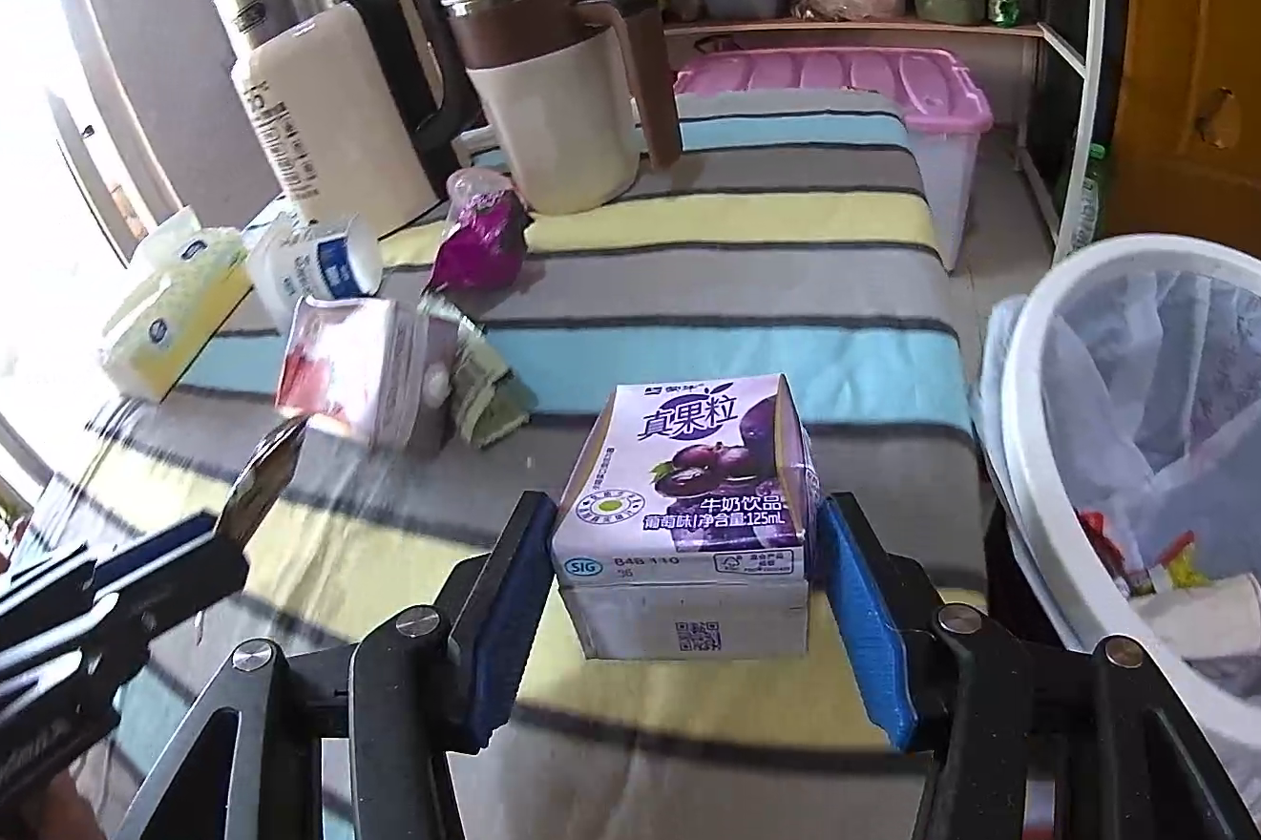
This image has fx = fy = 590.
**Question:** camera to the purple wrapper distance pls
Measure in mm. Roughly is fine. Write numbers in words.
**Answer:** two hundred forty-six millimetres

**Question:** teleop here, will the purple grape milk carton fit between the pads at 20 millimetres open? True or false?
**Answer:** false

